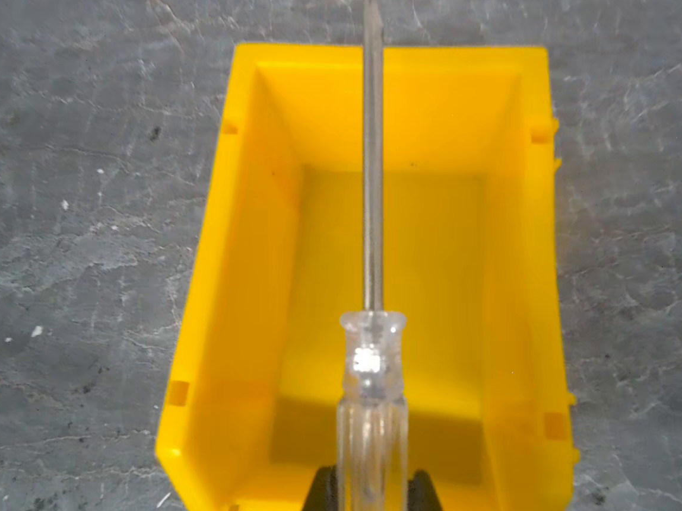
[request] Tell me: the bin seen at (225, 286) or point (401, 26), which is nearer the camera?
[reply] The nearer one is the bin seen at (225, 286).
[request] Assess if point (79, 502) is at a larger distance from the camera than point (193, 331).
[reply] Yes
[request] Point (213, 47) or point (116, 359): which one is farther away from the camera?
[reply] Point (213, 47) sits farther back.
